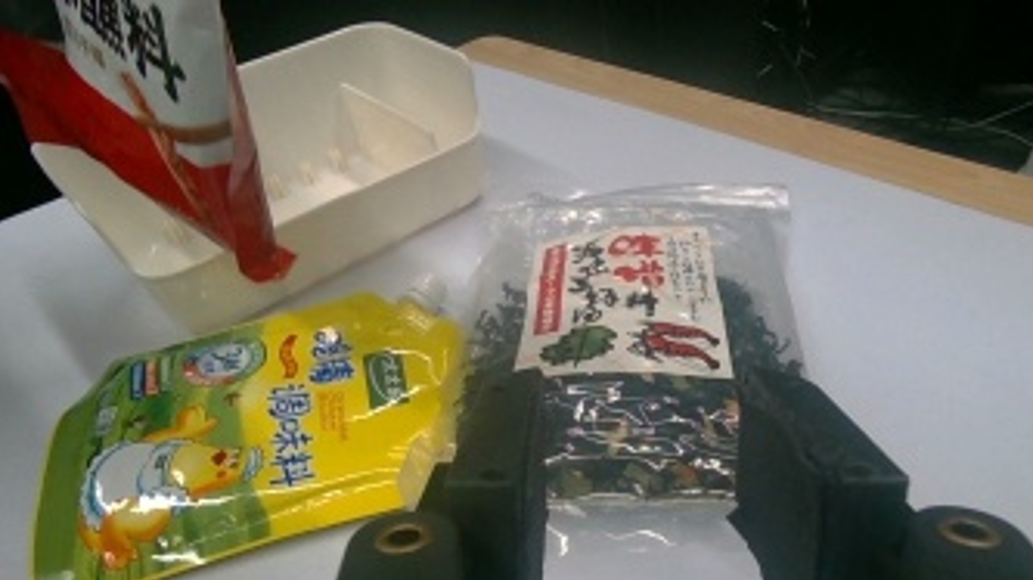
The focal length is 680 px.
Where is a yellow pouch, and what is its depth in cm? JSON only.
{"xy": [224, 441], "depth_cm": 30.9}
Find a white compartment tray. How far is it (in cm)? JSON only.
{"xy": [317, 147], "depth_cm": 50.2}
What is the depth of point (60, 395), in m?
0.37
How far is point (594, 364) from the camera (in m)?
0.31
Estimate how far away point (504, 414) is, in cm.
8.9
